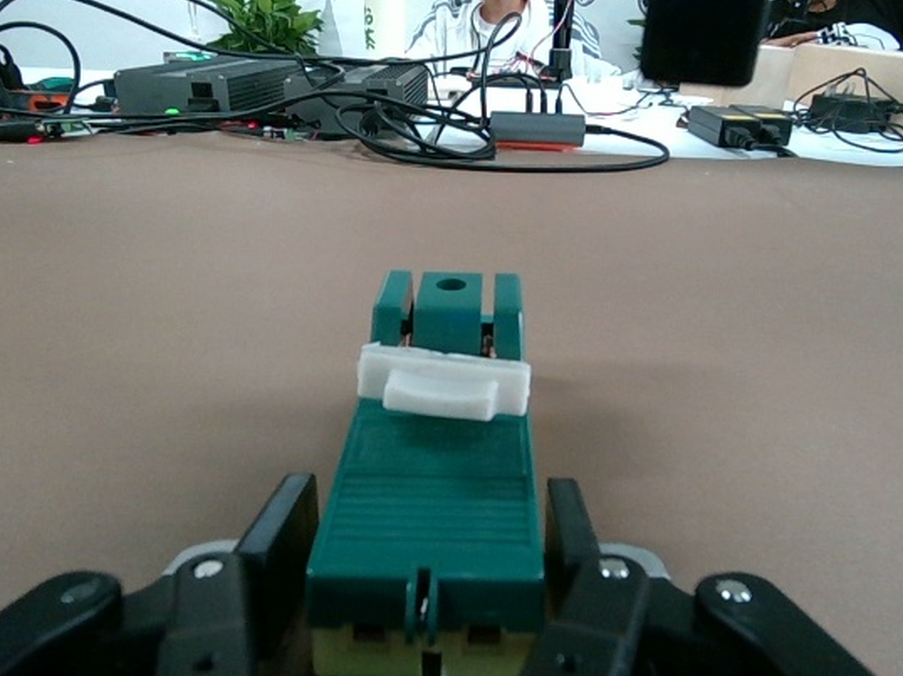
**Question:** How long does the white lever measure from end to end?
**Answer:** 38 millimeters

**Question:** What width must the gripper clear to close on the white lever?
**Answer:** 14 millimeters

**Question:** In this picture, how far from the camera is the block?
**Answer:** 139 millimeters

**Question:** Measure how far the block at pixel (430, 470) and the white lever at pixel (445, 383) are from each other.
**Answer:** 19 millimeters

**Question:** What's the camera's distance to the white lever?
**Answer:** 141 millimeters

